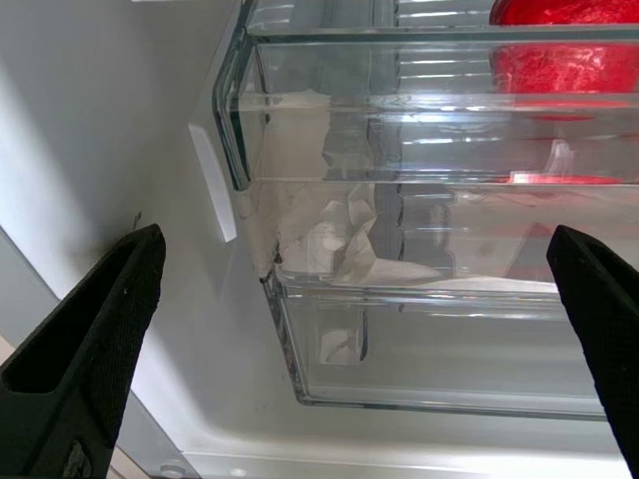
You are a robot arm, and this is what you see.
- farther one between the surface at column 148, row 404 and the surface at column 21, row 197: surface at column 148, row 404
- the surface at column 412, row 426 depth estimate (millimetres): 210
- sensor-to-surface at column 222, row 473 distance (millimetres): 227
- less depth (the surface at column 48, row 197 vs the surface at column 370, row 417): surface at column 48, row 197
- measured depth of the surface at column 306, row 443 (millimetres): 208
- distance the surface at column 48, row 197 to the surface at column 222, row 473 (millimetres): 163
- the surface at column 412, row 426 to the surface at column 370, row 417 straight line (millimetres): 18
